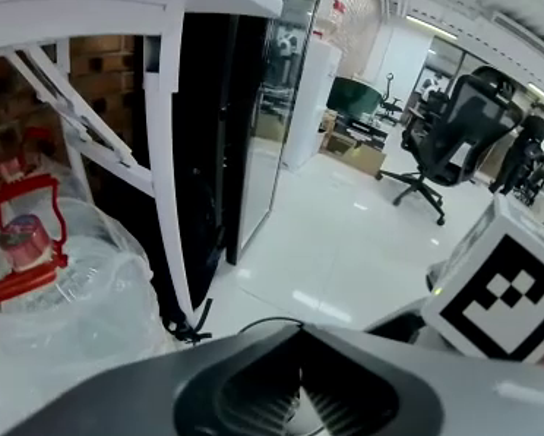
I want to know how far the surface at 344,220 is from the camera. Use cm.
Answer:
120.0 centimetres.
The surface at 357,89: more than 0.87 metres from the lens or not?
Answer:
Yes.
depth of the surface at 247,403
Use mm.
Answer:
68 millimetres.
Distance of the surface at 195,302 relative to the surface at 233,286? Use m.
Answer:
0.156 metres.
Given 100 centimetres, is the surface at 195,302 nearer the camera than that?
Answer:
Yes.
